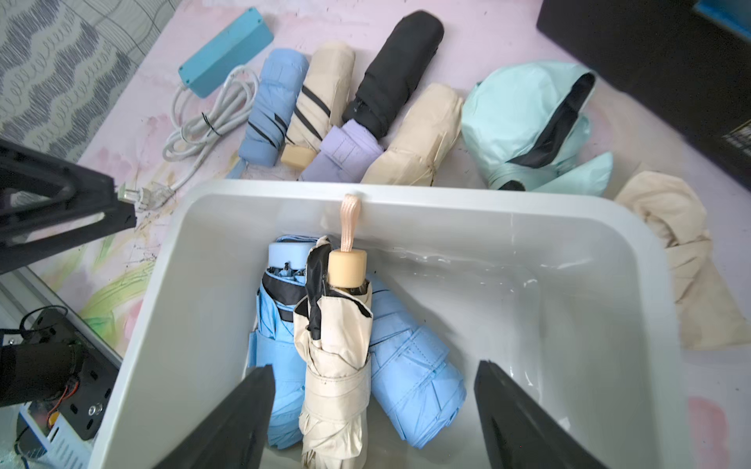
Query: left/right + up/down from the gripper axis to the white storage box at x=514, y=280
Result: right: 138 mm, down: 69 mm
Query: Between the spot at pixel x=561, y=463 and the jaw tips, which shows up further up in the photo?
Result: the jaw tips
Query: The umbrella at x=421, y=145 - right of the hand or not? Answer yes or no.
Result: yes
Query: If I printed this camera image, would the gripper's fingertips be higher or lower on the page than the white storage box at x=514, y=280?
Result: lower
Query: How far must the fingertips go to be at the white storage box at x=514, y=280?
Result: approx. 213 mm
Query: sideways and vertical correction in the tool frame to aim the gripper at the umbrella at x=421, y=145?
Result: right: 46 mm, up: 42 mm
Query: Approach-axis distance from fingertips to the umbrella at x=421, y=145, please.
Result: approx. 202 mm
